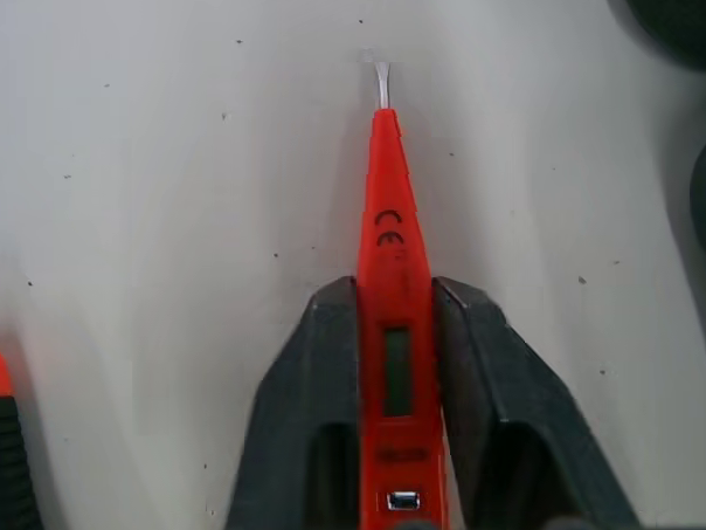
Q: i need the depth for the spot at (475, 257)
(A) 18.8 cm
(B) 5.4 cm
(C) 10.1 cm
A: C
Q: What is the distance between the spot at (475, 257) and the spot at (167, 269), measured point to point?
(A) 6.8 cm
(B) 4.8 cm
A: A
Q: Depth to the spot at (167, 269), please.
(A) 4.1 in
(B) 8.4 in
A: A
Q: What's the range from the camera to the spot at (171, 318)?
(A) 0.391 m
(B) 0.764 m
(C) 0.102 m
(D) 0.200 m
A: C
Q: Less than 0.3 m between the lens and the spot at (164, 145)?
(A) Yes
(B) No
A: A
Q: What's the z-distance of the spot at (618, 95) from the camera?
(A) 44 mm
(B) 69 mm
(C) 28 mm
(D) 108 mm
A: D
